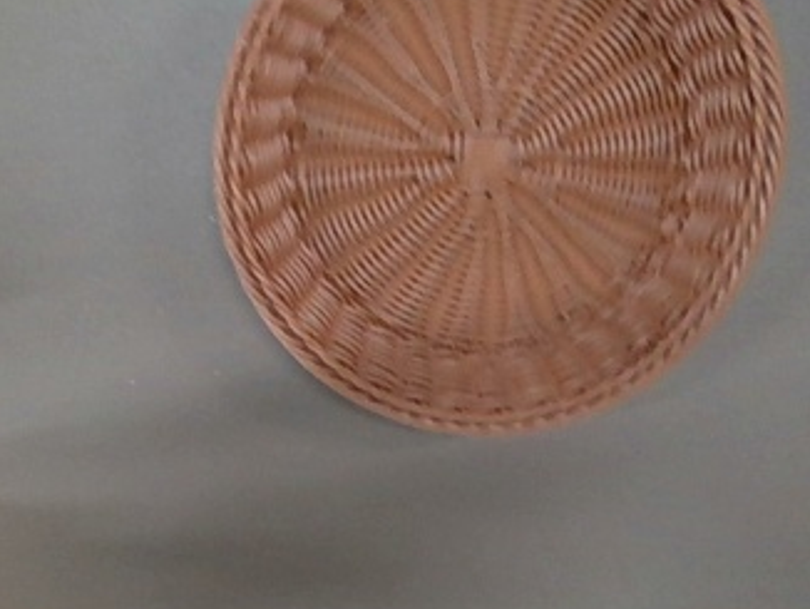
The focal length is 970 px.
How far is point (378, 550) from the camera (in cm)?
62.7
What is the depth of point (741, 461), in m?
0.60
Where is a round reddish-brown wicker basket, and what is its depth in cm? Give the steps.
Position in the image: (498, 145)
Endpoints: (217, 137), (783, 137)
Size in the image = 783 - 217 = 566 px
True size ≈ 28.9 cm
Distance from the camera = focal length × true size / size in the image = 970 × 28.9 / 566 = 49.5 cm
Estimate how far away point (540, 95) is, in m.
0.53
